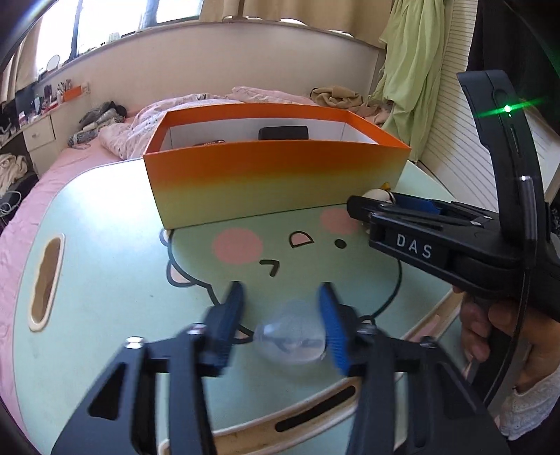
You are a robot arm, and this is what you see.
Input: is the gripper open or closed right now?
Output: looks open
Input: If I drew a straight line from the mint-green table at x=105, y=287 to the orange box at x=276, y=181, how long would it be? Tell me briefly.
Output: Just about 154 mm.
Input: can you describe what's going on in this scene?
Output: a small table with a cartoon face printed on it stands in a bedroom, with an open orange and yellow box on top and a small whitish round object near the gripper. a hand on the right is holding a black device with a green light. behind the table there's a bed with pink bedding, some folded cloths and curtains.
Input: How far from the camera would you say the orange box at x=276, y=181 is? Tell me briefly.
Output: Roughly 160 mm from the viewpoint.
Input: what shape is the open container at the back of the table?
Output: it's a rectangular box shape.
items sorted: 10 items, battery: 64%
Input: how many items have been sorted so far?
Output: 10 items have been sorted so far.
